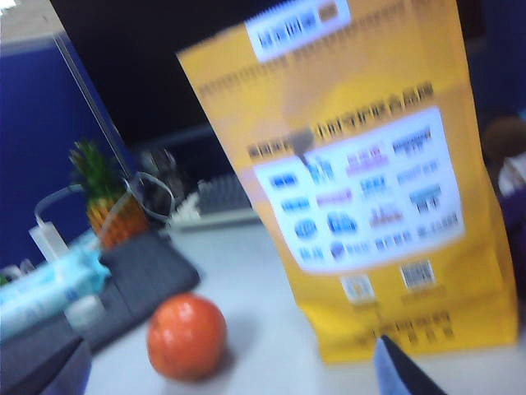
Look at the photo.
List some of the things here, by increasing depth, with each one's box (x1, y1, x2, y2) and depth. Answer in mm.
- yellow paper bag: [178, 0, 517, 362]; 215 mm
- red tomato: [147, 294, 226, 380]; 342 mm
- white bottle cap: [64, 295, 105, 330]; 506 mm
- light blue tissue pack: [0, 246, 110, 342]; 553 mm
- dark gray pad: [0, 231, 199, 395]; 590 mm
- black computer monitor: [51, 0, 283, 180]; 627 mm
- computer keyboard: [170, 174, 259, 229]; 709 mm
- pineapple: [70, 142, 149, 249]; 727 mm
- white power adapter: [29, 222, 68, 263]; 753 mm
- white cable: [35, 184, 83, 226]; 804 mm

